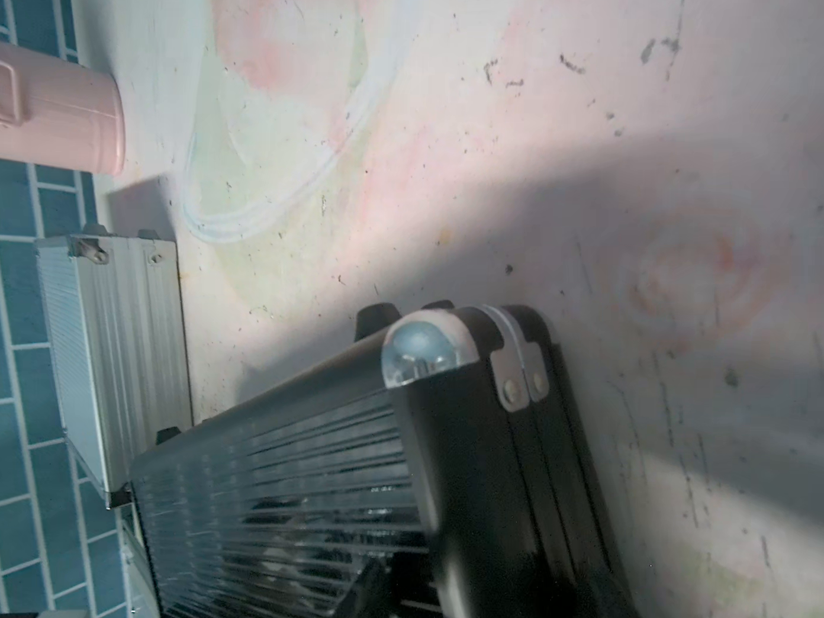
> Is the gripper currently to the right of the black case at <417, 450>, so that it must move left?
yes
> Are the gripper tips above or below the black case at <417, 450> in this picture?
below
